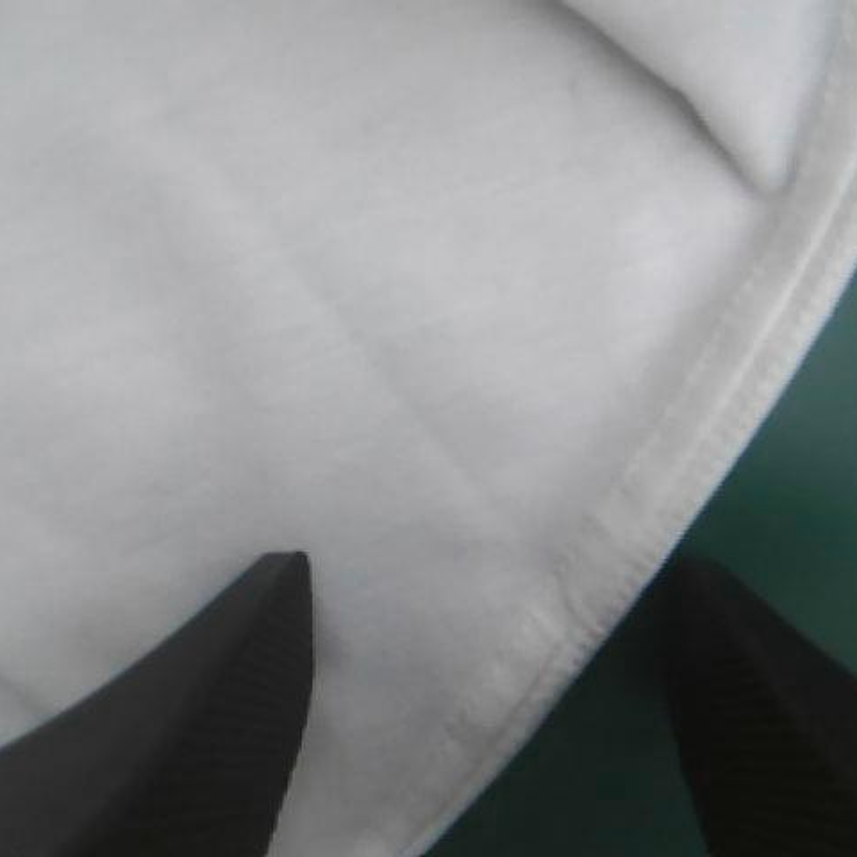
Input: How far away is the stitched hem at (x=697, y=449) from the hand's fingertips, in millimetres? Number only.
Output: 37
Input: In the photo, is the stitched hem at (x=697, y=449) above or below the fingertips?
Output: above
